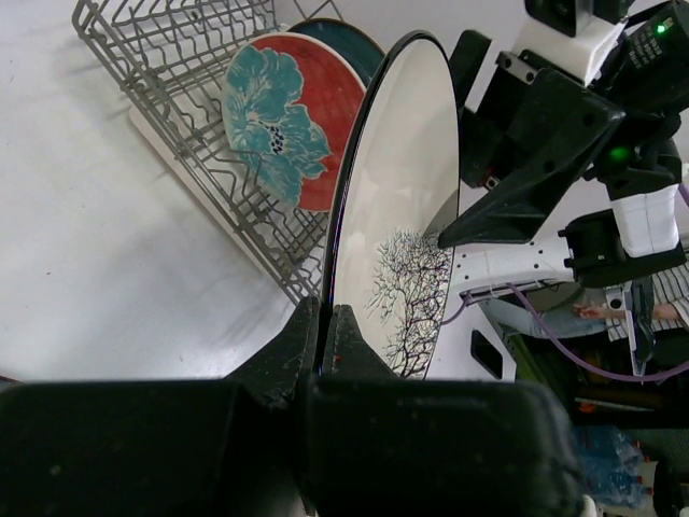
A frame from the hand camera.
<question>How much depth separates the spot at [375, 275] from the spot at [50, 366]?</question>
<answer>With the spot at [375, 275] set to zero depth, the spot at [50, 366] sits at 181 mm.</answer>
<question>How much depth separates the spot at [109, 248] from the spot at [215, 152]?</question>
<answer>With the spot at [109, 248] set to zero depth, the spot at [215, 152] sits at 80 mm.</answer>
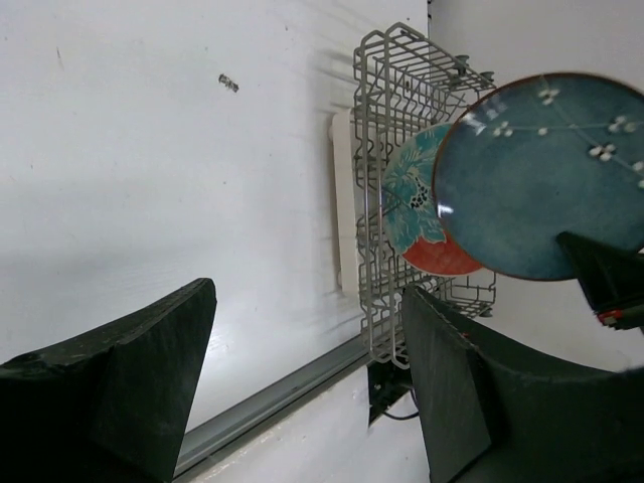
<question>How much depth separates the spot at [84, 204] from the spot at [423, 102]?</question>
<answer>With the spot at [84, 204] set to zero depth, the spot at [423, 102] sits at 396 mm.</answer>
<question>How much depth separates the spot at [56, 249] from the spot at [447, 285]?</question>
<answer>With the spot at [56, 249] set to zero depth, the spot at [447, 285] sits at 543 mm.</answer>
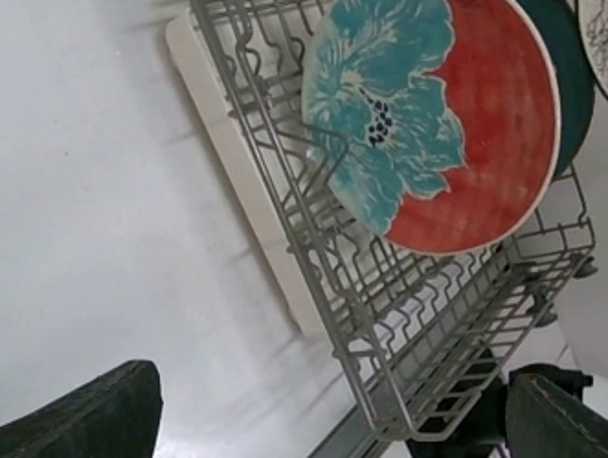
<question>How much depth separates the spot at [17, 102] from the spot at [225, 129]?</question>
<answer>With the spot at [17, 102] set to zero depth, the spot at [225, 129] sits at 76 mm.</answer>
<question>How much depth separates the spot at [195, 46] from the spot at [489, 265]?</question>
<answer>With the spot at [195, 46] set to zero depth, the spot at [489, 265] sits at 281 mm.</answer>
